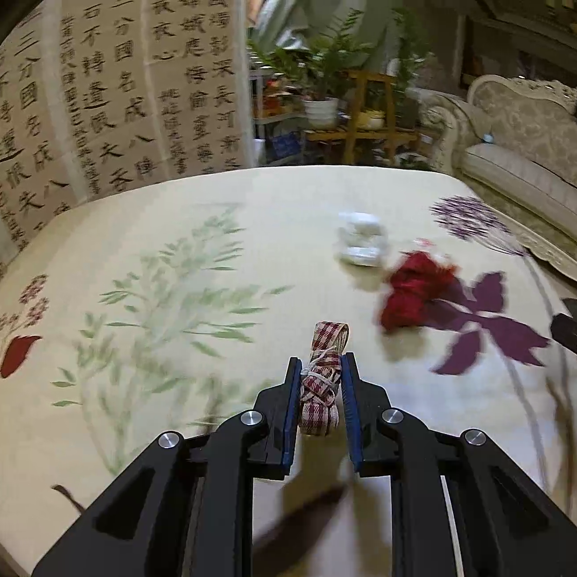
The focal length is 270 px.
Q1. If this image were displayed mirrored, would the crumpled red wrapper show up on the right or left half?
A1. left

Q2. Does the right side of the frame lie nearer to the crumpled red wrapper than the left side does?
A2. yes

